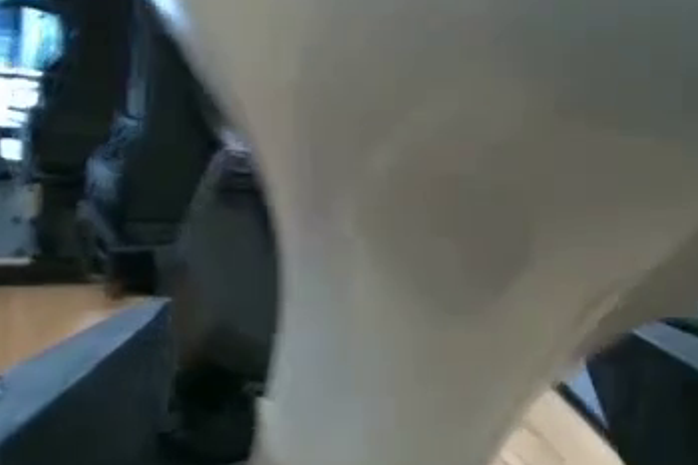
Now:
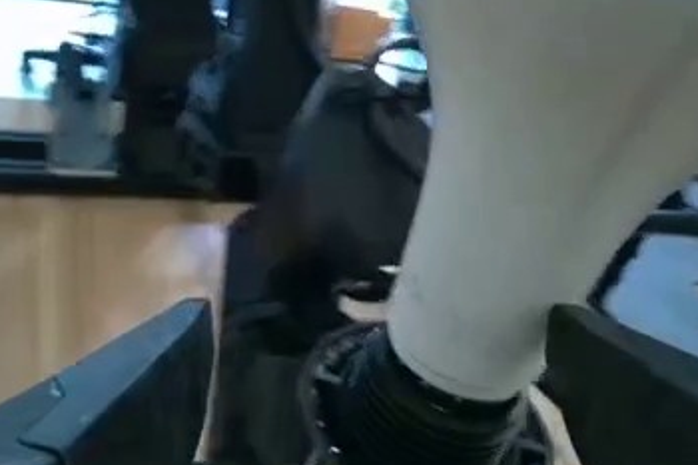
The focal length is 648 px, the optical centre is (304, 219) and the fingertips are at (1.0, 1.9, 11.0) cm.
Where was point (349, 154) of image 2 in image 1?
[247, 247]
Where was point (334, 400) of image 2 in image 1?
out of view
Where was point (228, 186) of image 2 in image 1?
[132, 279]
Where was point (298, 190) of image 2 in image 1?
[190, 290]
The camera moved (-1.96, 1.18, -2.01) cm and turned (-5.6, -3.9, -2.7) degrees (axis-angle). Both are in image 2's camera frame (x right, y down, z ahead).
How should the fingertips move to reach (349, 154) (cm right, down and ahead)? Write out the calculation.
In image 1: (247, 247)
Lens distortion: small
Corrected for the turn = (247, 247) rotated by (5.6, 3.9, 2.7) degrees = (291, 182)
Parallax in x = 291 - 349 = -58 px
Pixels from centre = 291 - 304 = -13 px
Depth = (focal length * move right - pixels from centre * move ahead) / parallax = (648 * (-1.96) - (-13) * (-2.01)) / (-58) = (-1270.08 - 26.13) / (-58) = -1296.21 / (-58) = 22.3 cm
Right of the camera = (x - centre x) * depth / focal length = (349 - 304) * 22.3 / 648 = 1.5 cm
Down from the camera = (y - centre y) * depth / focal length = (154 - 219) * 22.3 / 648 = -2.2 cm
From the fingertips = (right, down, depth) - fingertips = (1.5, -2.2, 22.3) - (1.0, 1.9, 11.0) = (0.5, -4.1, 11.3) cm
Is that point where the fingertips would close? no
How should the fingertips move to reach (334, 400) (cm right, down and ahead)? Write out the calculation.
In image 1: out of view, so can't triangulate
Estimated depth ≈ 13.8 cm
Right of the camera = (x - centre x) * depth / focal length = (334 - 304) * 13.8 / 648 = 0.6 cm
Down from the camera = (y - centre y) * depth / focal length = (400 - 219) * 13.8 / 648 = 3.9 cm
From the fingertips = (right, down, depth) - fingertips = (0.6, 3.9, 13.8) - (1.0, 1.9, 11.0) = (-0.4, 2.0, 2.8) cm
Is that point where the fingertips would close? no
